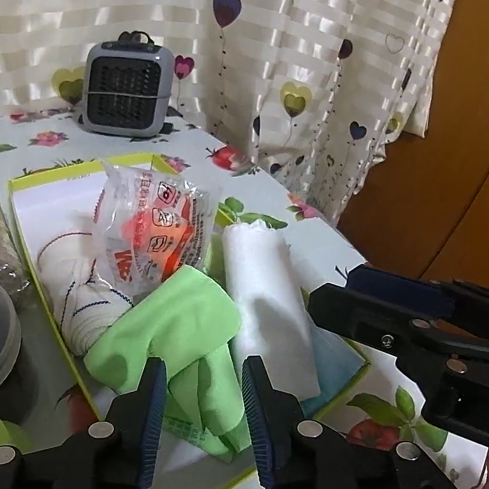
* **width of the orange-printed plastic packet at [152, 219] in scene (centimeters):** 6.3
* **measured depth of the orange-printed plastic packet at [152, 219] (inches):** 6.9
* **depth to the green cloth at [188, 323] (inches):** 6.1
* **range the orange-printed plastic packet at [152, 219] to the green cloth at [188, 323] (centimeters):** 6.2
